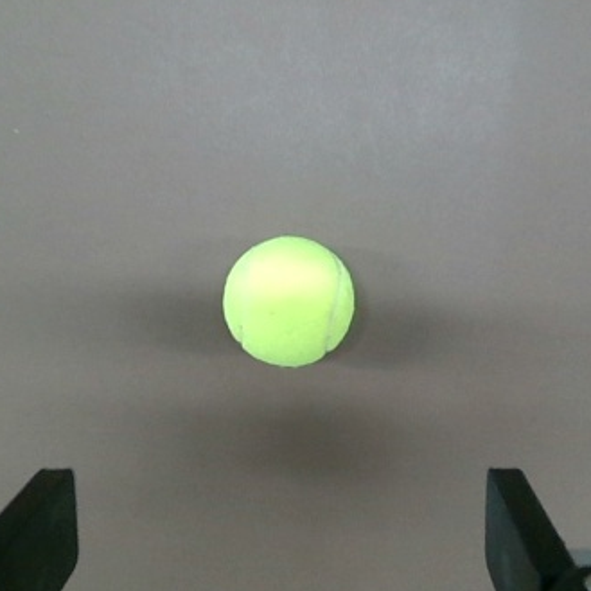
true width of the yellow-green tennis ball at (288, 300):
0.06 m
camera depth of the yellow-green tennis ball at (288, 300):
0.34 m
